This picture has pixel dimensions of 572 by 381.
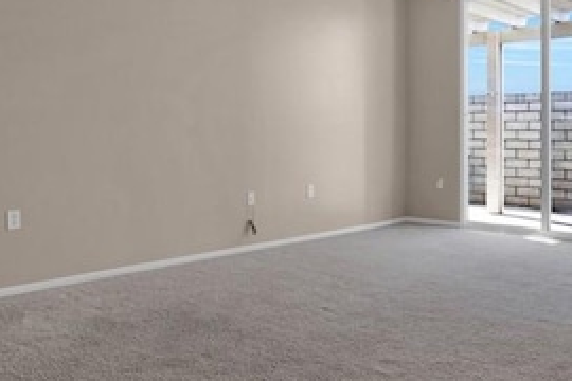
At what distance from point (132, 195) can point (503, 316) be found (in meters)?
2.64

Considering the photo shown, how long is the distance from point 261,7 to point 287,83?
70 centimetres

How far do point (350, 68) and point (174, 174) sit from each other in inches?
90.0

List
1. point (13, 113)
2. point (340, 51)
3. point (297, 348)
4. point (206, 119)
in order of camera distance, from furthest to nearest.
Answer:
1. point (340, 51)
2. point (206, 119)
3. point (13, 113)
4. point (297, 348)

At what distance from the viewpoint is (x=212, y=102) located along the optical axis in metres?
4.94

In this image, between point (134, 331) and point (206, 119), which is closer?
point (134, 331)

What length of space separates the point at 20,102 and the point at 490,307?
3.07m

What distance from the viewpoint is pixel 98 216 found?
4348mm

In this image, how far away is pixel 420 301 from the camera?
142 inches

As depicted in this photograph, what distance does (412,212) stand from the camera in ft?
22.3

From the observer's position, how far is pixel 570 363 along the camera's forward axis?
8.45ft

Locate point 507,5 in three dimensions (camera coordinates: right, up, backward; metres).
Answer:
(2.28, 1.91, -6.06)

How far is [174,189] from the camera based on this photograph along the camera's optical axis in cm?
474

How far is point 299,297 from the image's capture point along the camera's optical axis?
3.76m

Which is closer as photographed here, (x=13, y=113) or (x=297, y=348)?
(x=297, y=348)

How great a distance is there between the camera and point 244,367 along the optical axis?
267 cm

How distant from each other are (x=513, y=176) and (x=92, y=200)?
422cm

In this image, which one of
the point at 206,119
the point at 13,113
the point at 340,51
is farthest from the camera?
the point at 340,51

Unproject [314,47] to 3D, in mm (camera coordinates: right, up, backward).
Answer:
(282, 1354, -5718)

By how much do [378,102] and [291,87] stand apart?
1.28 metres

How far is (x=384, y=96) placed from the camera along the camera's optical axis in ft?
21.2

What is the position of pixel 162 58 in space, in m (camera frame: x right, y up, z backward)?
(-0.90, 0.99, -4.60)
